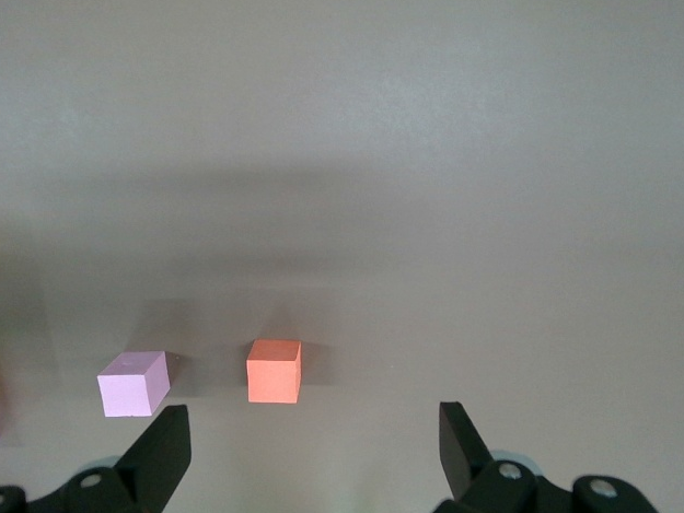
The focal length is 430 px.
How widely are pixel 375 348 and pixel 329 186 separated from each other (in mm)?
230

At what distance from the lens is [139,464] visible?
0.113m

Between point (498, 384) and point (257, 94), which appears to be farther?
point (498, 384)

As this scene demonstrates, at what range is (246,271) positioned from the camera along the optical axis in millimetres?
554

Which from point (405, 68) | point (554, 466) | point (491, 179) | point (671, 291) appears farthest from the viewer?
point (554, 466)

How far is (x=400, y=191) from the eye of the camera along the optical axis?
0.525m

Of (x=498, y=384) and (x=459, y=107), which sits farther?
(x=498, y=384)

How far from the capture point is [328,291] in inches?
22.09

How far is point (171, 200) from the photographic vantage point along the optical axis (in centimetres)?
53.0

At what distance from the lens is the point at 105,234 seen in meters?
0.542

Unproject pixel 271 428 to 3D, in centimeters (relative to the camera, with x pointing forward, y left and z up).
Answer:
(61.9, 10.3, -25.2)

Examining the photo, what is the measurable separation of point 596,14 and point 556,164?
0.547ft

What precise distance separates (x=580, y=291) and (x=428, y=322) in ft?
0.674

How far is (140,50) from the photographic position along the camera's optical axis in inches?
19.03

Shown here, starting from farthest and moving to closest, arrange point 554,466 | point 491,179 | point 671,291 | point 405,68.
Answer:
1. point 554,466
2. point 671,291
3. point 491,179
4. point 405,68

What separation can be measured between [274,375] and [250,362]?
0.034 metres

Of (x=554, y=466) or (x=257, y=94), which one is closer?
(x=257, y=94)

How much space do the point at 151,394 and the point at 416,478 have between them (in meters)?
0.406

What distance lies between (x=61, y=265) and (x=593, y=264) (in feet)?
2.287

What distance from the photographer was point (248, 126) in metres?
0.505

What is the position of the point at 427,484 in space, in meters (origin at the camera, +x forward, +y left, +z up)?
(0.645, -0.131, -0.349)

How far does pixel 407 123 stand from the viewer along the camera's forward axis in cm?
50.3

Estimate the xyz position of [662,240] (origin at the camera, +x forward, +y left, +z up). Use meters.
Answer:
(0.539, -0.413, 0.021)
